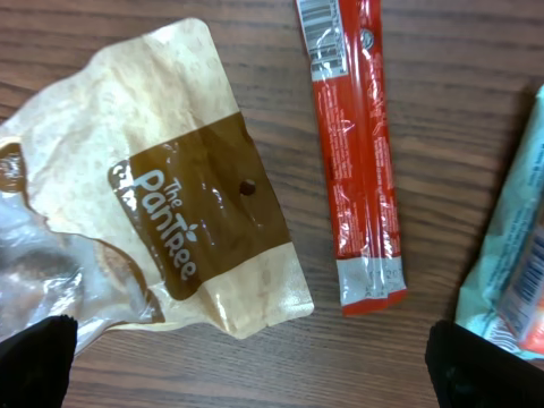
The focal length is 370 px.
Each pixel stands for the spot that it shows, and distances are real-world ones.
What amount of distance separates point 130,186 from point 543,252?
161mm

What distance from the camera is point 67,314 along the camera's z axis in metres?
0.19

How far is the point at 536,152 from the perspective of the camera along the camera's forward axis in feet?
0.47

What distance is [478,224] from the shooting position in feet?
0.58

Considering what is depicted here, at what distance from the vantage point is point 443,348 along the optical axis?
9.0 centimetres

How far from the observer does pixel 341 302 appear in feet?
0.60

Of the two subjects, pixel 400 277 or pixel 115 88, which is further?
pixel 400 277

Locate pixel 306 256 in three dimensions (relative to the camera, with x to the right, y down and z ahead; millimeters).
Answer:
(17, 27, 188)

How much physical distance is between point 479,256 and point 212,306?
0.13 metres

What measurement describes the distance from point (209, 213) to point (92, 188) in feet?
0.17

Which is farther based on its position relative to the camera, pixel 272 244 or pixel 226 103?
pixel 272 244

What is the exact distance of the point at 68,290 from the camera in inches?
7.25

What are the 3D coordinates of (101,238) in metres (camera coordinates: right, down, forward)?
(-0.079, 0.016, 0.166)

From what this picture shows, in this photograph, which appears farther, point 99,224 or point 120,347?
point 120,347

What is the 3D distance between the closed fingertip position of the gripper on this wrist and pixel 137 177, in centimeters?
8.9

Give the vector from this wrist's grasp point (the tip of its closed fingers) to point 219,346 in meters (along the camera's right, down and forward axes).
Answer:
(-0.025, 0.048, 0.117)

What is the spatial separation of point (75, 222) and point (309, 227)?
4.35 inches

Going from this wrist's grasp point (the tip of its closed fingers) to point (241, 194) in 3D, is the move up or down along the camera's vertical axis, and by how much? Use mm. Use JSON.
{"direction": "up", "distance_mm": 39}

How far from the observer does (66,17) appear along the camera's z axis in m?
0.16

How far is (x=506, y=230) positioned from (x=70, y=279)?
205 mm

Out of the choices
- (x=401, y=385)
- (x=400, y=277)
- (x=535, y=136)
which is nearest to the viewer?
(x=535, y=136)

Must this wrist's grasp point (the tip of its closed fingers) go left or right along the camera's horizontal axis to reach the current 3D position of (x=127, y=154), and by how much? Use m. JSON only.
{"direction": "left", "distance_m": 0.055}

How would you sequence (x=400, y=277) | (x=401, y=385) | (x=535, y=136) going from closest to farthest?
1. (x=535, y=136)
2. (x=400, y=277)
3. (x=401, y=385)

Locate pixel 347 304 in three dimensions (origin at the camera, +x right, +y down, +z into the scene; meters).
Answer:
(0.037, 0.049, 0.183)

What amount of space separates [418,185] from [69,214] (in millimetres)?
160

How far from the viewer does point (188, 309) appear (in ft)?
0.56

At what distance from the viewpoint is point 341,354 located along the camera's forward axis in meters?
0.21
